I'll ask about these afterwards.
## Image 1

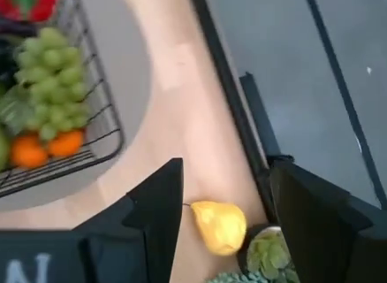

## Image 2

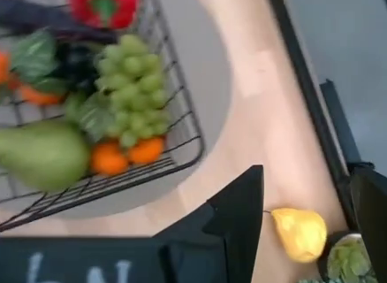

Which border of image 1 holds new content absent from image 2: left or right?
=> right
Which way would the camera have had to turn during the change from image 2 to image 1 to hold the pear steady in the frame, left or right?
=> left
